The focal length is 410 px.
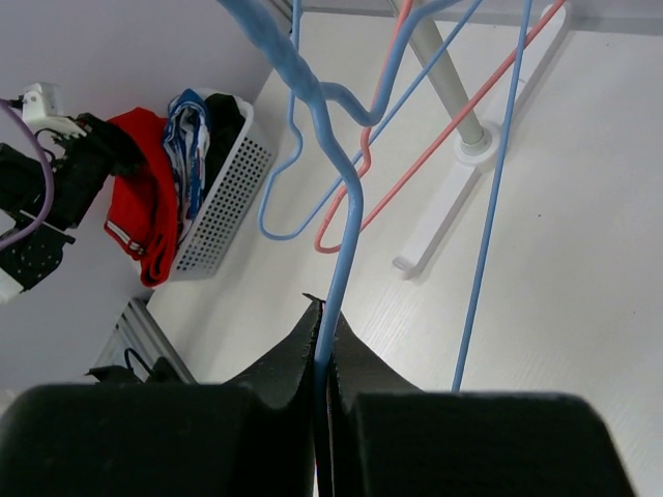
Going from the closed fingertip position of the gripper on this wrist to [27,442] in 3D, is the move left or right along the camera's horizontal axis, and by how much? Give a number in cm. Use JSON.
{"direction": "left", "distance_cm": 2.0}

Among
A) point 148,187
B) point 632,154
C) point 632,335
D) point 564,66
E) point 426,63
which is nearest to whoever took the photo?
point 426,63

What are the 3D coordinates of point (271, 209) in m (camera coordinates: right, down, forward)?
(-0.103, -0.073, 0.707)

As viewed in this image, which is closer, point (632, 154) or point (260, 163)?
point (632, 154)

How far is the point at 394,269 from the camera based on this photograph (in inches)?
20.83

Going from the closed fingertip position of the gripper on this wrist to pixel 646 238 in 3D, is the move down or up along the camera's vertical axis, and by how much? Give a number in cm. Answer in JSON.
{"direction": "up", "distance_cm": 3.3}

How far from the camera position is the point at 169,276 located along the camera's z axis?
62.5 cm

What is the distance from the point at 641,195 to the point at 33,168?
26.47 inches

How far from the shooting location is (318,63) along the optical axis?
29.13 inches

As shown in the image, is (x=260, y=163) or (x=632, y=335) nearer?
(x=632, y=335)

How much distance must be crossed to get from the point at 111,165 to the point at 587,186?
593 millimetres

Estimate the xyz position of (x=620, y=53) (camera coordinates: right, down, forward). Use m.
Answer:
(0.313, -0.216, 0.436)

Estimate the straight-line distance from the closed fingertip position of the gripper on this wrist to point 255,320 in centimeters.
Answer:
52.9

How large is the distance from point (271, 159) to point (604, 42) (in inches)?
20.01

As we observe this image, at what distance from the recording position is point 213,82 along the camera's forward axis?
831mm

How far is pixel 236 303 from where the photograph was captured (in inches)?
27.38

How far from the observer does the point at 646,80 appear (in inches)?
16.28

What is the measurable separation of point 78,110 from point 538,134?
727mm

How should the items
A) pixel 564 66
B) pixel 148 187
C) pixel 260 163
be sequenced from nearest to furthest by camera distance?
pixel 564 66 < pixel 148 187 < pixel 260 163

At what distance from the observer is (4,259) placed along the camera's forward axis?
473 millimetres

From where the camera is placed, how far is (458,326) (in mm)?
460

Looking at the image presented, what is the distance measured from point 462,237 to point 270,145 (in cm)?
39.2

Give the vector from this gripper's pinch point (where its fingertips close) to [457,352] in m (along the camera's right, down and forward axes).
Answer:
(0.144, 0.092, 0.304)

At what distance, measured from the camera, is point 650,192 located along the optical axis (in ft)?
1.266

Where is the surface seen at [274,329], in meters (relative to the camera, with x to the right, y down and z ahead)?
(-0.089, 0.120, 0.626)

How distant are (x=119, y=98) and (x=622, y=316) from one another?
32.36 inches
